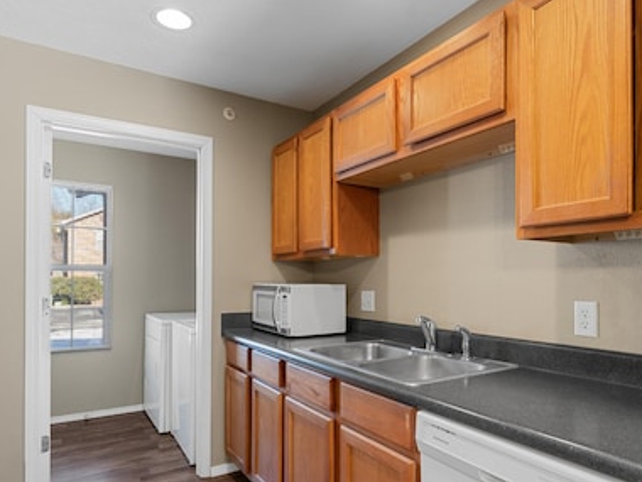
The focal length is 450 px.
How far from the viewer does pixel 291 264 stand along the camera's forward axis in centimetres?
322

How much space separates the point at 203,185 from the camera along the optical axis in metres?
2.97

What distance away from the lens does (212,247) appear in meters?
2.92

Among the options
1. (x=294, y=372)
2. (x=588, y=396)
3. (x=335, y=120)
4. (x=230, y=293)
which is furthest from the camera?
(x=230, y=293)

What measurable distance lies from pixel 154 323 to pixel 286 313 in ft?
5.86

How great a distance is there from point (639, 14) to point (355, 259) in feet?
6.24

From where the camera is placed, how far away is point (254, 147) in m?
3.13

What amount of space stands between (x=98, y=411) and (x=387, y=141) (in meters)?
3.60

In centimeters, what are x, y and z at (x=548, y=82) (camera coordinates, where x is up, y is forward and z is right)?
(47, 136, 68)

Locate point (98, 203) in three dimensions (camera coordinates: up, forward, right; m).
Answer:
(0.32, 4.26, -2.01)

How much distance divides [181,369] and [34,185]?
4.95 ft

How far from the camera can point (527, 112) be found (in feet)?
4.62

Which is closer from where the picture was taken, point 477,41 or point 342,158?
point 477,41

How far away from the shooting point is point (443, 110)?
1736 mm

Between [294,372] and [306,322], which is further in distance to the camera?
[306,322]

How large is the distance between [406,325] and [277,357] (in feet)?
2.29

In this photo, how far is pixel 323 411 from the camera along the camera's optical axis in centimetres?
181

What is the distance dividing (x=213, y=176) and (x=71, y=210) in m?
1.96

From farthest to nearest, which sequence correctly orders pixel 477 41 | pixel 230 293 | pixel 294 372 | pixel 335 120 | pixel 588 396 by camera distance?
1. pixel 230 293
2. pixel 335 120
3. pixel 294 372
4. pixel 477 41
5. pixel 588 396

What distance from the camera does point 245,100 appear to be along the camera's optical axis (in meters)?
3.13

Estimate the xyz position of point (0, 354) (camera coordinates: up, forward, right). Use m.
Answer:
(-0.59, 2.35, -1.63)

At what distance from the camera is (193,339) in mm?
3045

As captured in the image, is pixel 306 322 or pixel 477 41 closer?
pixel 477 41
